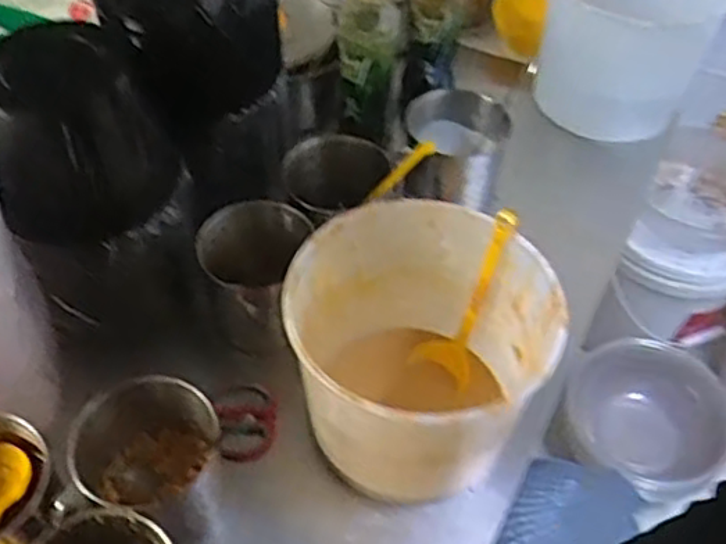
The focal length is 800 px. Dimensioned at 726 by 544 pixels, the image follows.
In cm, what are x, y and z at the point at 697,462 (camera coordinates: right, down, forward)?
(64.3, 36.7, 155.9)

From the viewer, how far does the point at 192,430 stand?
0.703 metres

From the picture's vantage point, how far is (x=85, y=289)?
714mm

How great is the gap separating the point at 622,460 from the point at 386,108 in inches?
37.61

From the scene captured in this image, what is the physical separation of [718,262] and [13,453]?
4.012 ft

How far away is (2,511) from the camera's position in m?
0.604

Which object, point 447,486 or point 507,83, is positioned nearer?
point 447,486

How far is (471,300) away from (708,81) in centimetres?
88.4

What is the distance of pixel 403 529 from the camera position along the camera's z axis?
681mm

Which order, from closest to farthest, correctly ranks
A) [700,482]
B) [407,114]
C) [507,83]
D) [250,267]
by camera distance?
[250,267] → [407,114] → [507,83] → [700,482]

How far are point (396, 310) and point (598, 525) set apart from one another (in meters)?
0.588

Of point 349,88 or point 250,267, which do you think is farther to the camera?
point 349,88

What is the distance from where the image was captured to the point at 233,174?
30.77 inches

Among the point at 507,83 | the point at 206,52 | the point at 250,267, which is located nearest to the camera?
the point at 206,52

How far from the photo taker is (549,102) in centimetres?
98.6

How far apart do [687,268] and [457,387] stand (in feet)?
2.753

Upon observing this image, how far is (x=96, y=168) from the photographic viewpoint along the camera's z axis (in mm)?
673

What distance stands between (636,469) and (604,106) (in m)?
0.861

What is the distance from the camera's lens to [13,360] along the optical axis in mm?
617

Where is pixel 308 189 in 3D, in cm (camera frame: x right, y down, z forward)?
(-5.8, -8.8, 84.2)

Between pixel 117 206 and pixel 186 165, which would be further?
pixel 186 165

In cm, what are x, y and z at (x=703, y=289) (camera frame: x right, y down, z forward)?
(61.1, 3.1, 145.7)

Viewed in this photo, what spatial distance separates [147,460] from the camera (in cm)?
68.5
